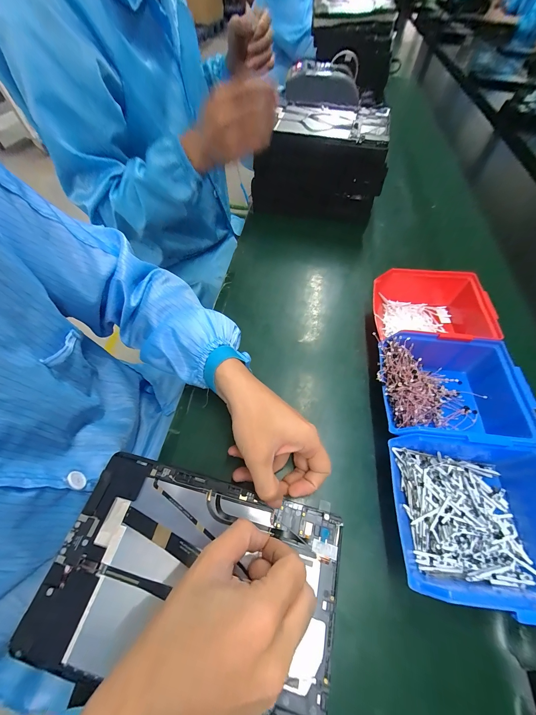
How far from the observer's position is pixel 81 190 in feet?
1.44

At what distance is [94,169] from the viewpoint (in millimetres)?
421

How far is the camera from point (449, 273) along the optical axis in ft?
1.16

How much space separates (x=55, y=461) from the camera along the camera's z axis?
9.81 inches

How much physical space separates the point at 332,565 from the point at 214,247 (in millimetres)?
710

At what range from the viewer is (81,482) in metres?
0.26

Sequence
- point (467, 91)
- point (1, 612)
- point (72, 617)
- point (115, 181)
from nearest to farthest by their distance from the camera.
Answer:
1. point (72, 617)
2. point (1, 612)
3. point (115, 181)
4. point (467, 91)

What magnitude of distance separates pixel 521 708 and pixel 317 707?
0.16m

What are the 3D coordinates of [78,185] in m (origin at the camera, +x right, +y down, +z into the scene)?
(-0.322, -0.293, 0.433)

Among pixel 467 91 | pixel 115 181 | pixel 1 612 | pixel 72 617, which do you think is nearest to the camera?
pixel 72 617

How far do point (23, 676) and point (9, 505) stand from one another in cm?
31.1

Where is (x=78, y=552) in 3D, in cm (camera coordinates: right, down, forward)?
(-16.7, 17.2, 22.4)

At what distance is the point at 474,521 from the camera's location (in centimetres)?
25.1

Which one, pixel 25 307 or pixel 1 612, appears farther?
pixel 1 612

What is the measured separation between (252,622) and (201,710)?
4.4cm

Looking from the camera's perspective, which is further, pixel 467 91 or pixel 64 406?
pixel 467 91

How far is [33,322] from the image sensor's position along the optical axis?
0.735 feet

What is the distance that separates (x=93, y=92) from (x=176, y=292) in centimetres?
31.6

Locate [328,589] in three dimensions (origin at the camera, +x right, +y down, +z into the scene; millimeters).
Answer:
(51, 195, 214)

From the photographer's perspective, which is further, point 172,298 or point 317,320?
point 317,320

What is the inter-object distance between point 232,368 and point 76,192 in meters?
0.46

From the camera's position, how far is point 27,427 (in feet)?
0.71

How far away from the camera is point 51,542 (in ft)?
0.77
